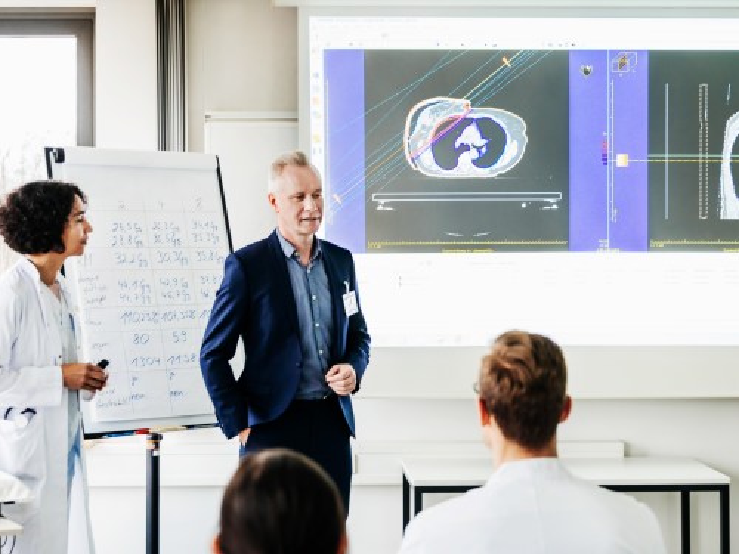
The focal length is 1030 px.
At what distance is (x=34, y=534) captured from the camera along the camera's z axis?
2.97m

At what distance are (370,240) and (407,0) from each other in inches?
38.1

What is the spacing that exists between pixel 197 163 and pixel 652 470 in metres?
2.08

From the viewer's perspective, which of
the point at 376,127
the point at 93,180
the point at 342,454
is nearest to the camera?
the point at 342,454

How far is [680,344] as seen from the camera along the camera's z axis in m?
4.21

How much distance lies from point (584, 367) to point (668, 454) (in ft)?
1.83

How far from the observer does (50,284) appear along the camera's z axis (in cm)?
318

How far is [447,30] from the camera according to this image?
163 inches

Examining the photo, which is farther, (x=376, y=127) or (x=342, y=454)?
(x=376, y=127)

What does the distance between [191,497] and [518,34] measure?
2304 millimetres

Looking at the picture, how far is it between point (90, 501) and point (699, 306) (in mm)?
2601

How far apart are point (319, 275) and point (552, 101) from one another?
1.68 metres

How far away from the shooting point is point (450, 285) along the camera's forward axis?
4.16m

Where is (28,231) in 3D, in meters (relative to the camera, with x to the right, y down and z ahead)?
(-1.03, -0.14, 3.06)

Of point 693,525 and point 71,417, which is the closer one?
point 71,417

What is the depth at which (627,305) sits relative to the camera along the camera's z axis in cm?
421

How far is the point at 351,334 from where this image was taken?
2.99 meters

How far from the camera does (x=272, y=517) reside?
3.84 feet

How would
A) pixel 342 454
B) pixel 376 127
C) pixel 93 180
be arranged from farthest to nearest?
1. pixel 376 127
2. pixel 93 180
3. pixel 342 454

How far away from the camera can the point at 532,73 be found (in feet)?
13.7

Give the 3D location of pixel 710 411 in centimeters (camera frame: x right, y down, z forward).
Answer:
(143, 56, 434)

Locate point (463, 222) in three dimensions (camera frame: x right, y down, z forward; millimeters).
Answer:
(380, -222, 4172)

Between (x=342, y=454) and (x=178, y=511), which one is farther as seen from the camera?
(x=178, y=511)
